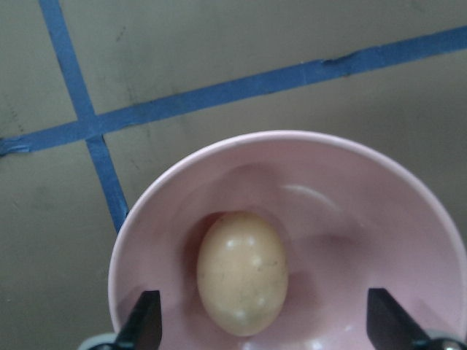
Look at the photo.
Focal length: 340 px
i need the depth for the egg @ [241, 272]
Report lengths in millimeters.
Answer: Approx. 149 mm
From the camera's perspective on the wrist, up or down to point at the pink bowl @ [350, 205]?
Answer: Up
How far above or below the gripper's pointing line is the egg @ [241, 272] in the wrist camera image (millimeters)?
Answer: Up by 16 mm
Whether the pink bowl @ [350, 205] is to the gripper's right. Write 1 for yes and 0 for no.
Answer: 1
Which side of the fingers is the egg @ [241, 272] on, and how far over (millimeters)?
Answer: Left by 10 mm
